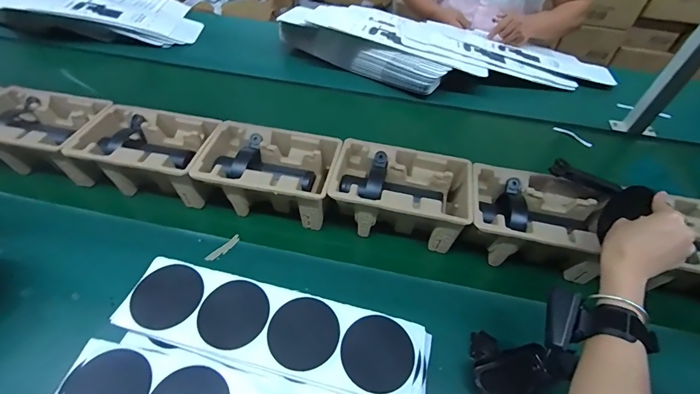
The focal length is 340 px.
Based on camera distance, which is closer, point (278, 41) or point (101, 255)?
point (101, 255)

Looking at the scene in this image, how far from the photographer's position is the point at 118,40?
1.02 m

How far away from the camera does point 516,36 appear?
1.04m

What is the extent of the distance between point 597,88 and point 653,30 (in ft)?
3.84

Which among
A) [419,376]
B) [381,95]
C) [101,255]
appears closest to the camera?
[419,376]

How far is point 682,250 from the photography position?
39.0 cm

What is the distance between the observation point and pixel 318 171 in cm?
61.8

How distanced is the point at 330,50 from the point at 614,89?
0.80 m

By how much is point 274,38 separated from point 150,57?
369 mm

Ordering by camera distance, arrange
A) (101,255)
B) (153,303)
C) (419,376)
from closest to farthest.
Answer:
(419,376), (153,303), (101,255)

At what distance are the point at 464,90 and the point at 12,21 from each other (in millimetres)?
1322

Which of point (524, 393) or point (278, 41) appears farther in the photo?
point (278, 41)

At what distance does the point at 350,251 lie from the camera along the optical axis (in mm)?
608

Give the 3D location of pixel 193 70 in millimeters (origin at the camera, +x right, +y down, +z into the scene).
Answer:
(-470, -382, 1037)

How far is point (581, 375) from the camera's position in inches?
13.80

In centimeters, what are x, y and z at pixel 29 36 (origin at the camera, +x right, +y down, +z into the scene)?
(-97.6, -49.0, 104.9)

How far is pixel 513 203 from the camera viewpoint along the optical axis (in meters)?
0.56

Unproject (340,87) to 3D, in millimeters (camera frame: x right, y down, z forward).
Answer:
(-26, -311, 980)

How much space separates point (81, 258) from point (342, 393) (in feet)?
1.54

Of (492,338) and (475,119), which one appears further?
(475,119)

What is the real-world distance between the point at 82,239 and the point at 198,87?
0.66 m

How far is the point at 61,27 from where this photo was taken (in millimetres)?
1012

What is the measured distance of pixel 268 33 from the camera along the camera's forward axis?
1.07 m
